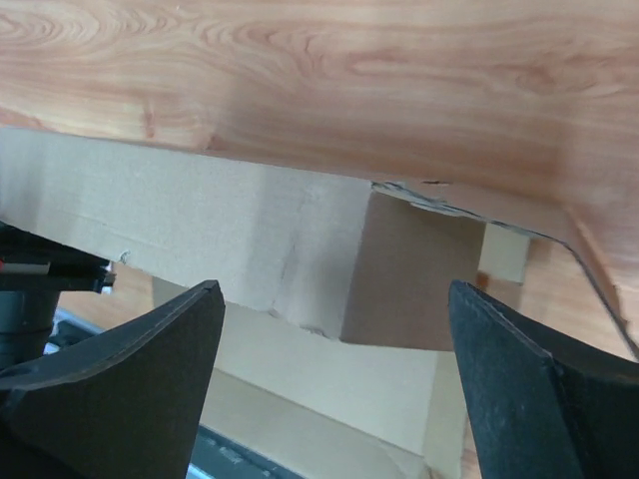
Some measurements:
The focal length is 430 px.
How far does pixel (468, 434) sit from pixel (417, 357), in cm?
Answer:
7.5 cm.
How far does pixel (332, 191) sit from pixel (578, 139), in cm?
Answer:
20.4 cm.
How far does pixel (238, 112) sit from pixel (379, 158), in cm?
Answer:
14.7 cm.
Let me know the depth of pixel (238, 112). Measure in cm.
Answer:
39.9 cm.
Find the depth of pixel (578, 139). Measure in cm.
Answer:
26.9 cm.
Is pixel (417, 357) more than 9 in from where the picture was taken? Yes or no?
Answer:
Yes.
